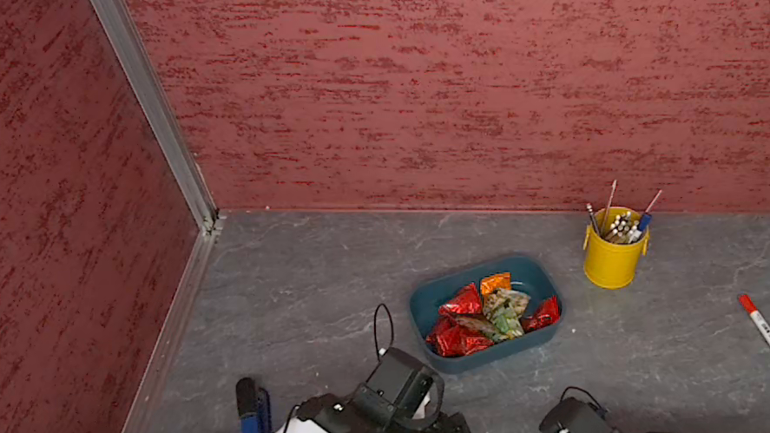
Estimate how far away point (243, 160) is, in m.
1.177
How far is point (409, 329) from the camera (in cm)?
100.5
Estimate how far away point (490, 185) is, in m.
1.220
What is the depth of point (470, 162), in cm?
117.2
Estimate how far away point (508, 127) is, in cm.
111.4
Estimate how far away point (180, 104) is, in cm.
108.0
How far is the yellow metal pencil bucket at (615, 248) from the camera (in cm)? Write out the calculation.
Endpoints: (581, 248), (649, 248)
Real span ≈ 11.6 cm
Span in the image = 649 - 581 = 68 px
Focal length ≈ 630 px
Distance from the camera = focal length · real span / span in the image = 630 · 11.6 / 68 = 107.5 cm
